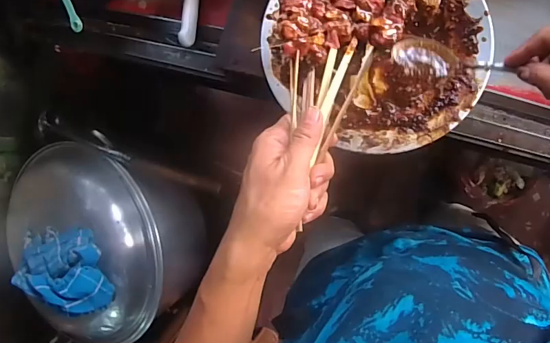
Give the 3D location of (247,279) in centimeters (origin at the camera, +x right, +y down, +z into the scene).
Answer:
(-2.4, 8.6, 33.3)

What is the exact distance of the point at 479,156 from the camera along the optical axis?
1023 mm

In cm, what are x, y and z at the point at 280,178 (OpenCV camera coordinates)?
(0.4, 0.5, 32.2)

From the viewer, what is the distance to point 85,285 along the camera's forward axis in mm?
571

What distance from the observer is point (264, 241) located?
32.5cm

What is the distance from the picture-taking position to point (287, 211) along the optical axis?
0.33 meters

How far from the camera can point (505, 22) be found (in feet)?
1.53

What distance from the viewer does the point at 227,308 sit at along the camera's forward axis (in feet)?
1.08

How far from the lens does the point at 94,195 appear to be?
64.4 cm

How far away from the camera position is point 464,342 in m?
0.25

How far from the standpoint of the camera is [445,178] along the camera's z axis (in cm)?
112.6
